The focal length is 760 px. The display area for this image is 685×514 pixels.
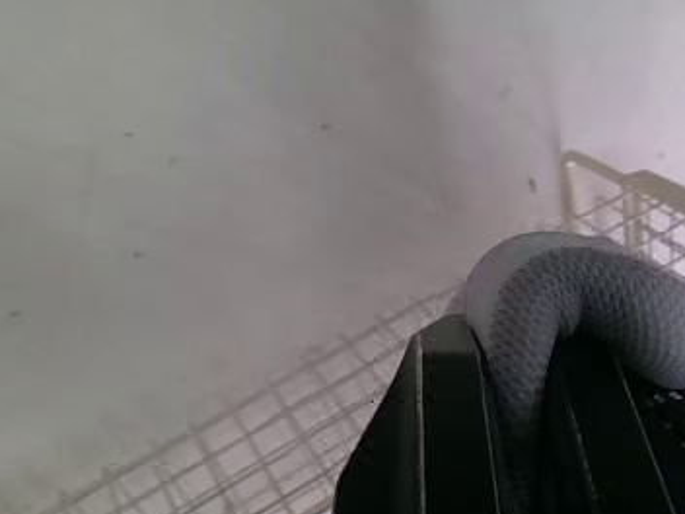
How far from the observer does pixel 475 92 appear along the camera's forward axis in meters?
0.25

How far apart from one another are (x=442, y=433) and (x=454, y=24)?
0.622ft

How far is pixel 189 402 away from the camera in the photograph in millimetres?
252

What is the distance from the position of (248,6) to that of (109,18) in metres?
0.03

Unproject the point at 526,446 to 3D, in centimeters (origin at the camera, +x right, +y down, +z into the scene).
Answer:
(1.8, 1.8, 7.3)

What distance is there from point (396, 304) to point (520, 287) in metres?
0.19

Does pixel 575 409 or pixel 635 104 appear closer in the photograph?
pixel 575 409

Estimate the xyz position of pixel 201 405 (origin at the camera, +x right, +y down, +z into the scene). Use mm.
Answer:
(-46, 48, 254)

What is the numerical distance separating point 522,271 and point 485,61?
180 millimetres

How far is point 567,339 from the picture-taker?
0.258 feet

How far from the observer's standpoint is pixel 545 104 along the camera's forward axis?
260 millimetres

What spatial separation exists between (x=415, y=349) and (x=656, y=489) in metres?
0.03

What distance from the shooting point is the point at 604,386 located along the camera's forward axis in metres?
0.07

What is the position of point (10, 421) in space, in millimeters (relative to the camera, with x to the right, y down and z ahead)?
(-95, 48, 231)

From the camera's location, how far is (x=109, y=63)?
0.20 meters

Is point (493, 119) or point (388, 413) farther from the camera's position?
point (493, 119)

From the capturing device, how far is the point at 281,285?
0.25 metres

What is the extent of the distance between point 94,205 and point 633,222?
19.2 cm

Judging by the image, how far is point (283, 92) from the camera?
0.731 ft

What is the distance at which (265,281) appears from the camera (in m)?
0.24

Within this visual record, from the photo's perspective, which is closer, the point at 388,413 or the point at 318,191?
the point at 388,413
